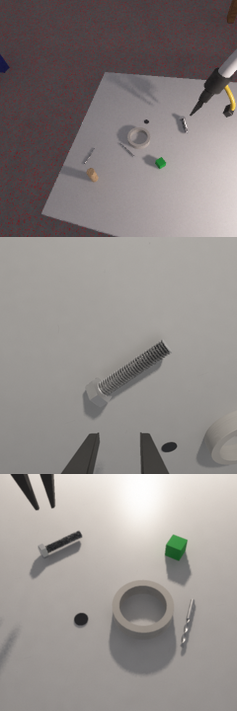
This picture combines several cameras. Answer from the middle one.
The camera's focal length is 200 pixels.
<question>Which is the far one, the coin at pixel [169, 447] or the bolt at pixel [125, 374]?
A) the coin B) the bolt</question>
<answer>A</answer>
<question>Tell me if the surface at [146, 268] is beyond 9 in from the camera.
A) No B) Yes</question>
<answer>A</answer>
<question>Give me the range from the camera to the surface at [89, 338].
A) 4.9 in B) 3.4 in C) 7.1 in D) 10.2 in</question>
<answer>C</answer>
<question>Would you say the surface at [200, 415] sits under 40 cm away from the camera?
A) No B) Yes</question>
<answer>B</answer>
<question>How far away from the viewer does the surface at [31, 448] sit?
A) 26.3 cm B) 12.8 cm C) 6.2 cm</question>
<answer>A</answer>
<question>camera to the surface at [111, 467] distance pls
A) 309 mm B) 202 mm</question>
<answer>A</answer>
